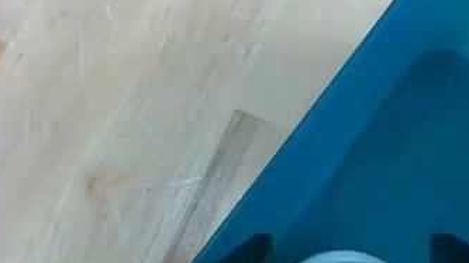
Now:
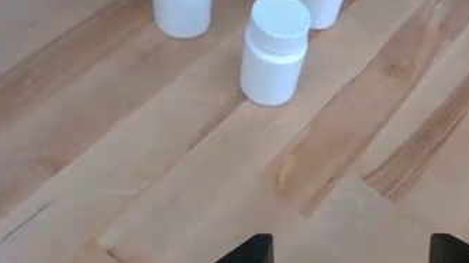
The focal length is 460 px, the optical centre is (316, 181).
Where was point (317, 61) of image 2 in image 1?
out of view
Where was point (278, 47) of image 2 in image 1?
out of view
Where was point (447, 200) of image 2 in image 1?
out of view
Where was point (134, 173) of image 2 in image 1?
out of view
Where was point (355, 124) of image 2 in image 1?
out of view
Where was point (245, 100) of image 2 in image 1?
out of view
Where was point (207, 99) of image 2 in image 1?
out of view
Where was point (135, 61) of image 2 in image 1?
out of view
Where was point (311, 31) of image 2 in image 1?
out of view
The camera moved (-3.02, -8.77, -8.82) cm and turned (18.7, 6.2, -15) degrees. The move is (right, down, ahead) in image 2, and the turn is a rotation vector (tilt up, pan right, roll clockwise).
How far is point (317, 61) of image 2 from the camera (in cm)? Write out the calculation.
Match in image 1: out of view, so can't triangulate
Depth ≈ 35.7 cm
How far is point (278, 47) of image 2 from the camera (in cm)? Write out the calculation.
Match in image 1: out of view, so can't triangulate
Depth ≈ 27.6 cm
